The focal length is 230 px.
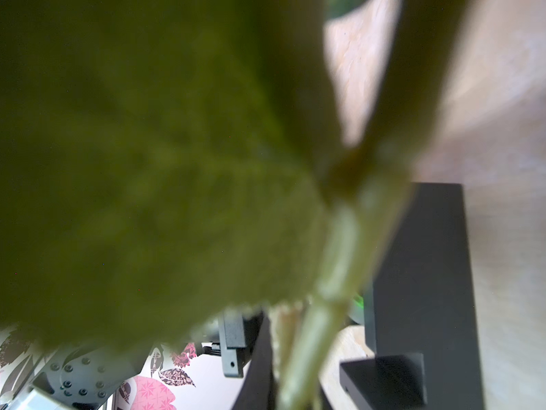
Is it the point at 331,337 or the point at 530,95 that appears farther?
the point at 530,95

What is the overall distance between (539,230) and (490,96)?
6.4 centimetres

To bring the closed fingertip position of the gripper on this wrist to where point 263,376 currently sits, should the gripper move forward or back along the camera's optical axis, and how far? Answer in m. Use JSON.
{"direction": "back", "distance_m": 0.030}

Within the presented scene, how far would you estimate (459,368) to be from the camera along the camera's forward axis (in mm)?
113

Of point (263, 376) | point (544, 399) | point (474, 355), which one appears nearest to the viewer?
point (263, 376)

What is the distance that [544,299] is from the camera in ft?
0.295

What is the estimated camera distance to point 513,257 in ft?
0.331

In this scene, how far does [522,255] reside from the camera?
0.097 meters

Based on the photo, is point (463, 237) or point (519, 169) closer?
point (519, 169)

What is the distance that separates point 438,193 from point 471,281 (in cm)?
4.7

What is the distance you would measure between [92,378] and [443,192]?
303 mm

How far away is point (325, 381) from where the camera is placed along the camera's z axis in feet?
1.078

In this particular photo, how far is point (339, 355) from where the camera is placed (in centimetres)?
28.2

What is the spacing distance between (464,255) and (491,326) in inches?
1.27

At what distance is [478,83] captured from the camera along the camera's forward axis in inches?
4.59

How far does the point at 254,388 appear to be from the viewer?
0.063m

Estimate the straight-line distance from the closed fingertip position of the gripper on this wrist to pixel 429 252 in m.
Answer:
0.085

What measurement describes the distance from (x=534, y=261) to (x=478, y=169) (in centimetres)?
4.6

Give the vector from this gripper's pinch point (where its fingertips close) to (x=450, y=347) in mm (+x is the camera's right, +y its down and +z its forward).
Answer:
(85, 19, 17)

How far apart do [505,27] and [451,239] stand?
0.329 feet

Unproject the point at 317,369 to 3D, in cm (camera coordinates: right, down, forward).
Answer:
(1.3, 4.4, 6.6)

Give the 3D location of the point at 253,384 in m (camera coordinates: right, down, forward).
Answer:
(-0.005, 0.045, 0.064)

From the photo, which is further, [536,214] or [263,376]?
[536,214]

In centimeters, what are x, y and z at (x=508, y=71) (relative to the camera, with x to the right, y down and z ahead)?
(11.2, -5.9, 10.2)

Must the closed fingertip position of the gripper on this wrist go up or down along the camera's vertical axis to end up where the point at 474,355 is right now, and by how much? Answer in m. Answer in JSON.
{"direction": "down", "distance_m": 0.024}

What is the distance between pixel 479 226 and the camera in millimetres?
116

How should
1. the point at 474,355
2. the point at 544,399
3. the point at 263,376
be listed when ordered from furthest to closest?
1. the point at 474,355
2. the point at 544,399
3. the point at 263,376
